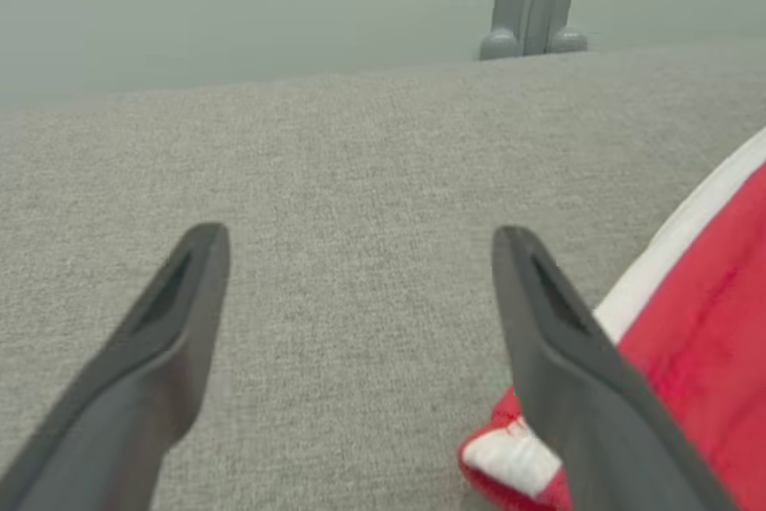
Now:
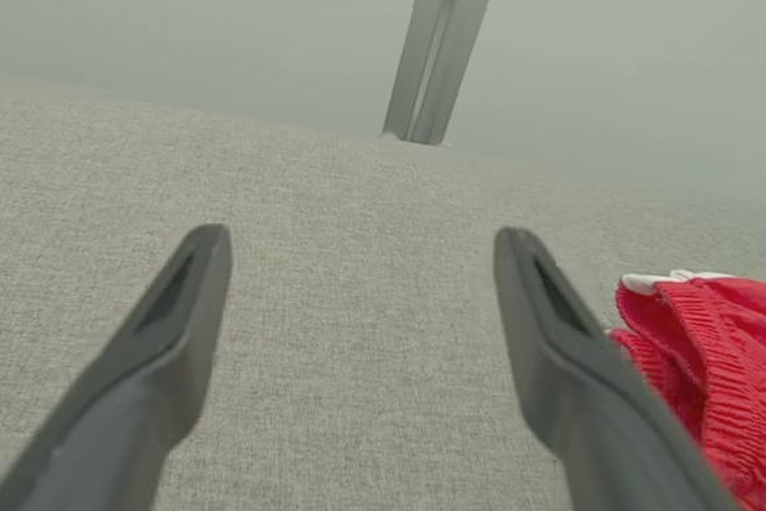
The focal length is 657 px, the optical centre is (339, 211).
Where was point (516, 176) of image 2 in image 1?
[735, 77]
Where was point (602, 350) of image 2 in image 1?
on the gripper
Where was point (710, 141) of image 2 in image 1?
out of view
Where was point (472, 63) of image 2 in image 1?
out of view
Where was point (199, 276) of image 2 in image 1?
on the gripper
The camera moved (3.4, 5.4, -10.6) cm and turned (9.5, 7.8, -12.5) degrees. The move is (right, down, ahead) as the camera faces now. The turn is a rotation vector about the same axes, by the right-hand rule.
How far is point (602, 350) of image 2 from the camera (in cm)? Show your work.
Match in image 1: it moves with the camera, so can't triangulate
Depth ≈ 8.2 cm
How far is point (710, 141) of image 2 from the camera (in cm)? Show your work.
Match in image 1: out of view, so can't triangulate
Depth ≈ 84.9 cm
